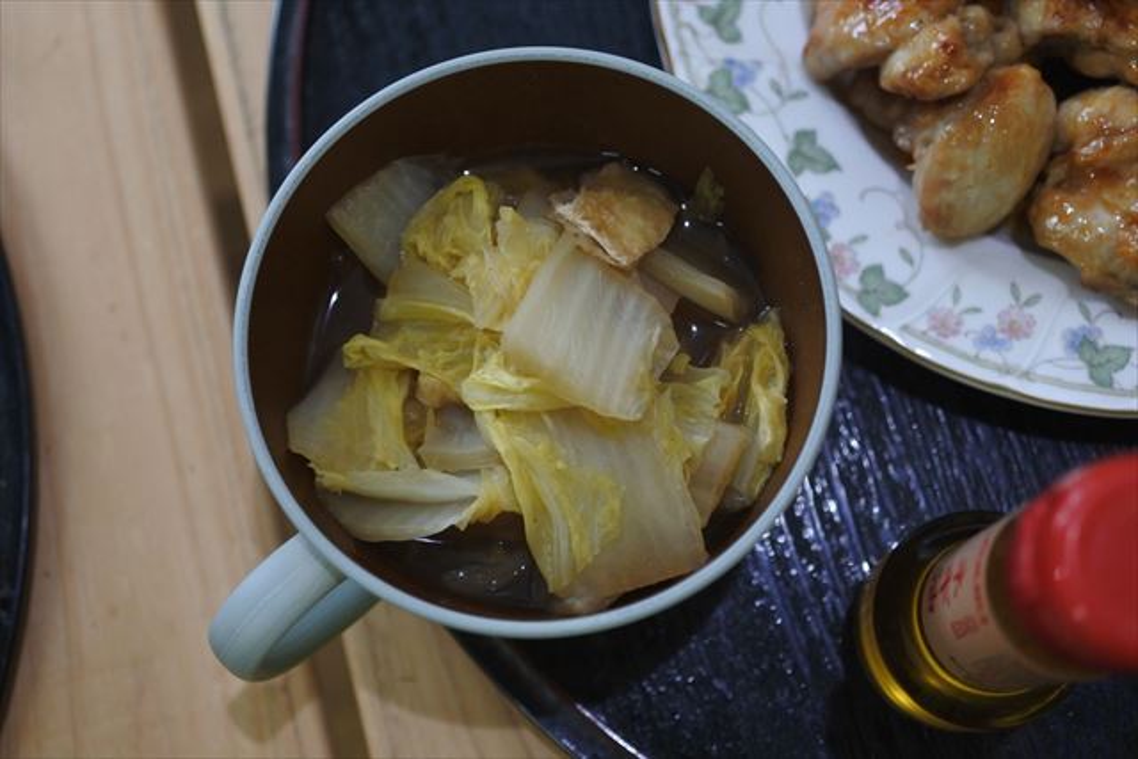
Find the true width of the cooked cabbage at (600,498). approx. 1.4 inches
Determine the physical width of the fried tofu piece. approx. 0.9 inches
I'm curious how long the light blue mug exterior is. approx. 5.0 inches
